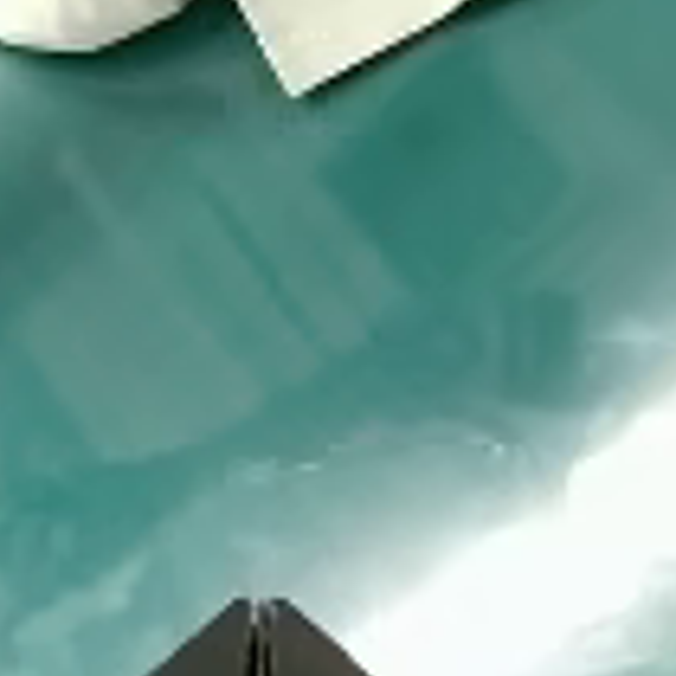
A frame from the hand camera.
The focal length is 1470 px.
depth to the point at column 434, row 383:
0.461 m
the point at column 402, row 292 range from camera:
0.472 m
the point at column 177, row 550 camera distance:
0.481 m
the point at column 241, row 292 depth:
0.495 m
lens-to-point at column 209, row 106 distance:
0.518 m
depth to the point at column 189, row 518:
0.482 m
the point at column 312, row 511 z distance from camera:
0.465 m
